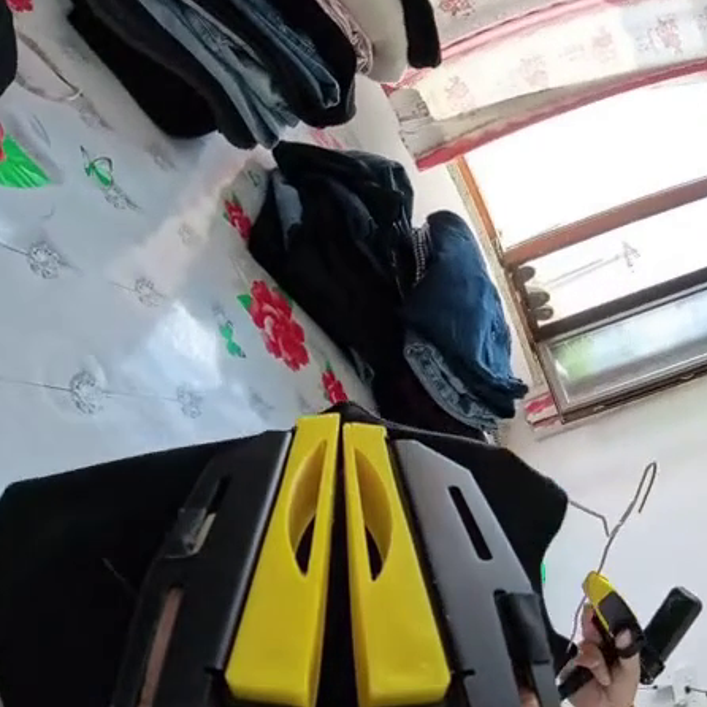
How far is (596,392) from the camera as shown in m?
2.652

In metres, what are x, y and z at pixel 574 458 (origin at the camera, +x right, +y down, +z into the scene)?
(1.473, 0.659, 2.686)

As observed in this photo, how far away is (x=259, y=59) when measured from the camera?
59.1 cm

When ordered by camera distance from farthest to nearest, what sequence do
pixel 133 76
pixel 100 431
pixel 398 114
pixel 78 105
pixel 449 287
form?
1. pixel 398 114
2. pixel 449 287
3. pixel 133 76
4. pixel 78 105
5. pixel 100 431

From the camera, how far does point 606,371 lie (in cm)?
295.3

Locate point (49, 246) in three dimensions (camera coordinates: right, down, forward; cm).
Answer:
(-29.5, -11.5, 37.6)

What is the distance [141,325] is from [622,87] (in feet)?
7.597

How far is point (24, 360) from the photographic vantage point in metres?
0.311

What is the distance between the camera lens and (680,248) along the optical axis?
2.583 m

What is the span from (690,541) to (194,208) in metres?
2.795

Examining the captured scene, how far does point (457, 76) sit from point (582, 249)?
4.698 feet

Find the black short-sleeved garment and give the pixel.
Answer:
(59, 582)

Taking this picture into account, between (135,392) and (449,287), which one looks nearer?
(135,392)

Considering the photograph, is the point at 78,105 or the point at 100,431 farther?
the point at 78,105

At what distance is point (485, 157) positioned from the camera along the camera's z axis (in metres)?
2.346

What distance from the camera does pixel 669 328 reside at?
9.104 feet

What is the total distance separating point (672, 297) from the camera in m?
2.678

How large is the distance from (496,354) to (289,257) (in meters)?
0.535
